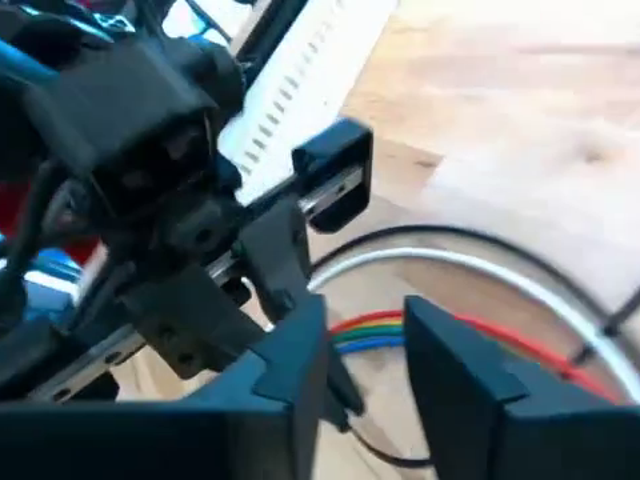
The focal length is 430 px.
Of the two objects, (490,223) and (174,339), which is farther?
(490,223)

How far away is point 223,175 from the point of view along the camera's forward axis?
0.177 m

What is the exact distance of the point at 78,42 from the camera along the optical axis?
8.01 inches

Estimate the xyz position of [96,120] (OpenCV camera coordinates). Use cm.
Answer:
(-6.9, -3.7, 13.5)

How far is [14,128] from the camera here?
16.8 centimetres

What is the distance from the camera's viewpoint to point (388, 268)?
0.294 meters

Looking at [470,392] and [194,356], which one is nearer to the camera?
[470,392]

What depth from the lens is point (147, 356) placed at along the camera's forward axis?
459 mm

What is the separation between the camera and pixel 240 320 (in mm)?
162

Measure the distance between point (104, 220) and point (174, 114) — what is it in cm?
5.0

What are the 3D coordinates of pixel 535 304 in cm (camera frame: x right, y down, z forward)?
(11.1, 3.3, 22.1)

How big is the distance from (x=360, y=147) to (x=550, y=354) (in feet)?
0.442

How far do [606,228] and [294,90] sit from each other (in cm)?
27.9

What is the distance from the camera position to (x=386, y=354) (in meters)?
0.268

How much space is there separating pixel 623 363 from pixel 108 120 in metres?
0.225

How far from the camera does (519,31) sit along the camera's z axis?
30.5 centimetres

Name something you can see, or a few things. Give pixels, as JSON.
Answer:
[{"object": "cables", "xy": [548, 354]}]

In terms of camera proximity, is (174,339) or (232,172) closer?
(174,339)
